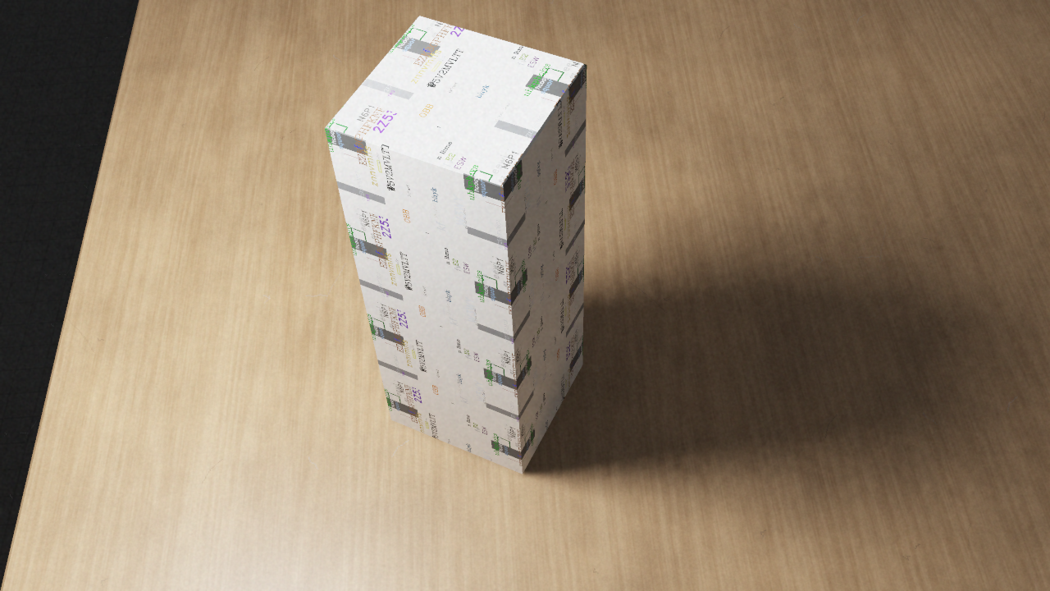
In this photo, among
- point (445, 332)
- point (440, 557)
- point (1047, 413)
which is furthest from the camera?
point (1047, 413)

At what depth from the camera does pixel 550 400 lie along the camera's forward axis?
21.00 inches

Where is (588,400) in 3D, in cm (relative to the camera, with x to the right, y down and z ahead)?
(3.1, 5.1, 55.5)

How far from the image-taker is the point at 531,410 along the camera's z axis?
1.663 feet

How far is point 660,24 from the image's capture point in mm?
731

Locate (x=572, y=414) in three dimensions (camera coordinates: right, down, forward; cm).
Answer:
(2.3, 5.7, 55.0)

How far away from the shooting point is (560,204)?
1.464ft

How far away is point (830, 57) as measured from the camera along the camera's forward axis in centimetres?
70.6

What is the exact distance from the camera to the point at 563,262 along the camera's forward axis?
0.477m

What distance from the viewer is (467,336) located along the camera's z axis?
46.2cm

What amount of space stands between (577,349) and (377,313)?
11.1 cm

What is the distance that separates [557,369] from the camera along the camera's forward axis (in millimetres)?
525

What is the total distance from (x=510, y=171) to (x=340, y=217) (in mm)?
269

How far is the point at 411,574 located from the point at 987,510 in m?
0.258

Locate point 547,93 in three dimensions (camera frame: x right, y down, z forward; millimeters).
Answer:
(8, -72, 409)

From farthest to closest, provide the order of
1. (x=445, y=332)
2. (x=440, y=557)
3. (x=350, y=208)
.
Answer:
(x=440, y=557)
(x=445, y=332)
(x=350, y=208)

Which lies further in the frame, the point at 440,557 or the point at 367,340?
the point at 367,340

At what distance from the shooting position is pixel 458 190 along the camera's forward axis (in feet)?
1.292

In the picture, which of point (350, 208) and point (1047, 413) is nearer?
point (350, 208)

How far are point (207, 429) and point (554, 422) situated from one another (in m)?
0.167

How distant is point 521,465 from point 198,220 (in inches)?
9.60

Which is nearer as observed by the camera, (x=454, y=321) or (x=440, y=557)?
(x=454, y=321)

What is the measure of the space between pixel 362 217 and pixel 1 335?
1104 mm
